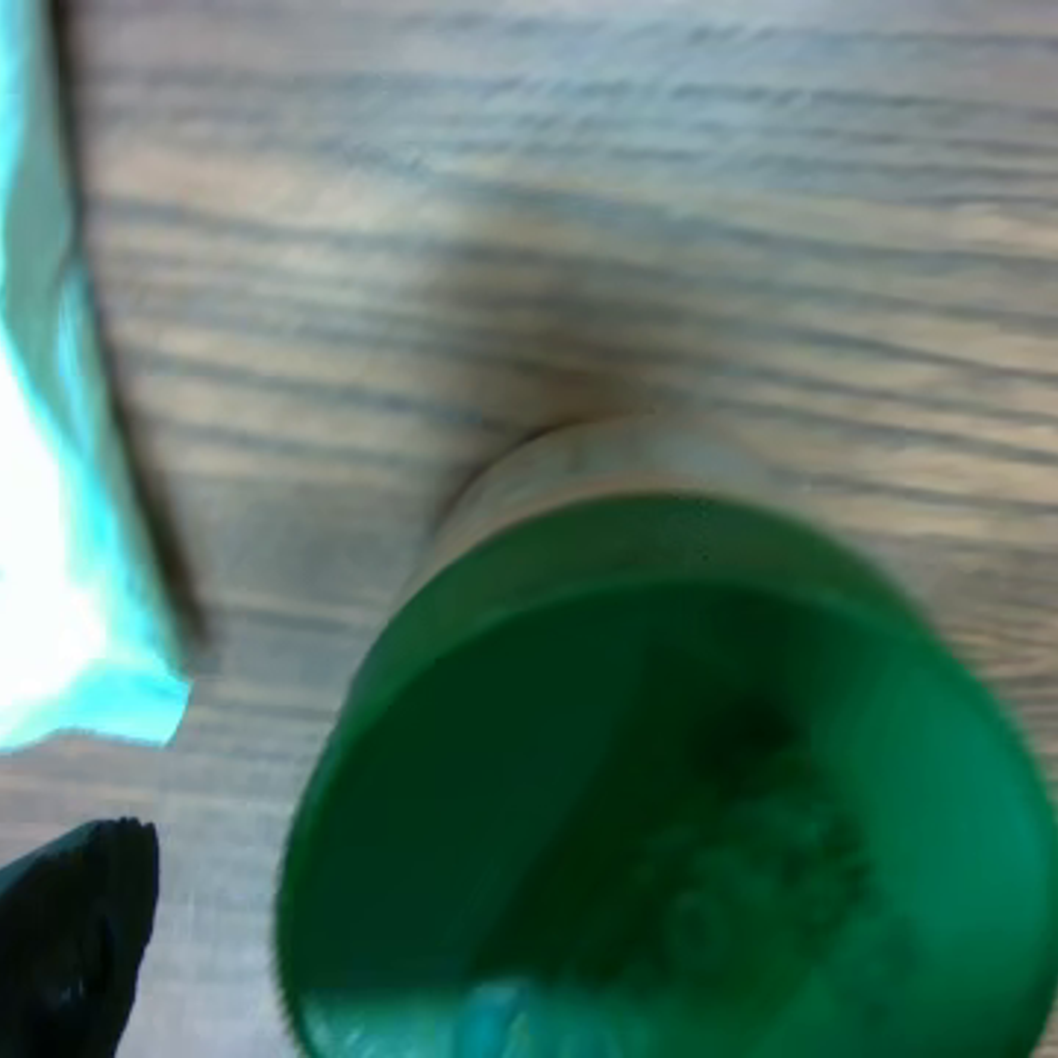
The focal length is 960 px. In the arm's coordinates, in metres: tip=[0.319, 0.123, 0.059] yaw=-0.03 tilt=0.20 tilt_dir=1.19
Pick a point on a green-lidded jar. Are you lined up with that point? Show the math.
Green-lidded jar: at (677, 839)
Where the gripper would land: (612, 875)
Gap right in the image ≈ 0.003 m
Gap up in the image ≈ 0.017 m
Image right, in the arm's axes = (cos(yaw), sin(yaw)) = (cos(-0.03), sin(-0.03)) = (1.000, -0.030)
Image up, in the arm's axes = (-sin(yaw), cos(yaw)) = (0.030, 1.000)
Move = gap right * image right + gap up * image up = 0.003 * (1.000, -0.030) + 0.017 * (0.030, 1.000) = (0.004, 0.017) m
Target = tip + move = (0.319, 0.123) + (0.004, 0.017) = (0.323, 0.140) m
Length of the move = sqrt(0.004^2 + 0.017^2) = 0.017 m
Lined up (within 0.02 m)? 0.017 < 0.02, so yes
